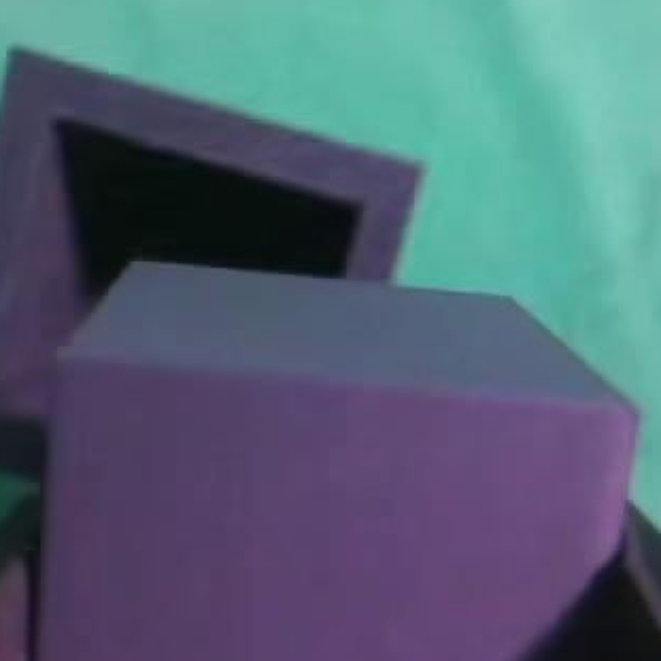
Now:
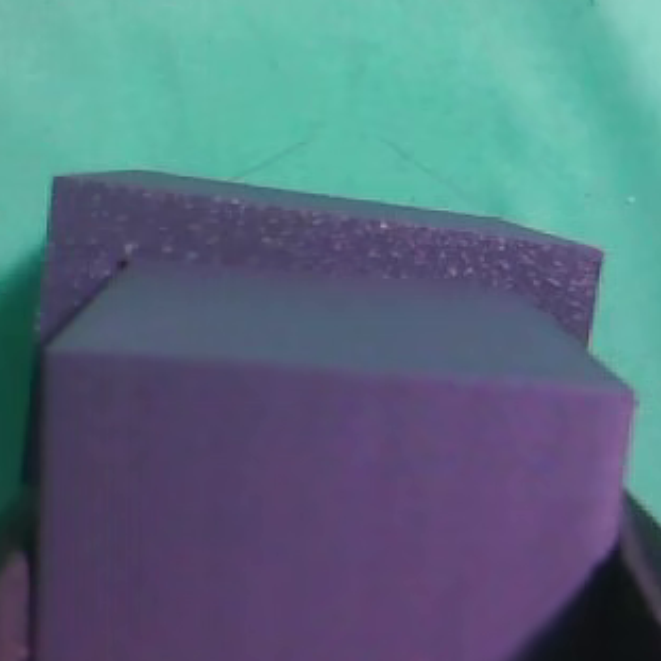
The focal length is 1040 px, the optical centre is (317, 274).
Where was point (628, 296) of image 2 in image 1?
[518, 251]
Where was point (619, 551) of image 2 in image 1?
on the gripper
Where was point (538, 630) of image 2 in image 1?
moved
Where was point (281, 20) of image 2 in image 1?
out of view
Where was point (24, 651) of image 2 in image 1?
on the gripper
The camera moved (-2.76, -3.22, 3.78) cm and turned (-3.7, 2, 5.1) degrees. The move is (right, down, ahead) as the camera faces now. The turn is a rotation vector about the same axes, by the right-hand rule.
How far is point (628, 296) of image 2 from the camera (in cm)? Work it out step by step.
Same point in image 1: (518, 251)
Lens distortion: small
Without the rotation = (518, 251) rotated by (3.7, -2, -5.1) degrees = (476, 168)
Disparity in x = 476 − 628 = -152 px
Pixels from centre = 476 − 317 = 159 px
Depth = (focal length × move right − pixels from centre × move ahead) / disparity = (1040 × (-2.76) − 159 × 3.78) / (-152) = (-2870.4 − 601.02) / (-152) = -3471.42 / (-152) = 22.8 cm
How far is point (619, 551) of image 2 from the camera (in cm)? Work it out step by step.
Same point in image 1: it moves with the camera, so can't triangulate
Estimated depth ≈ 10.4 cm
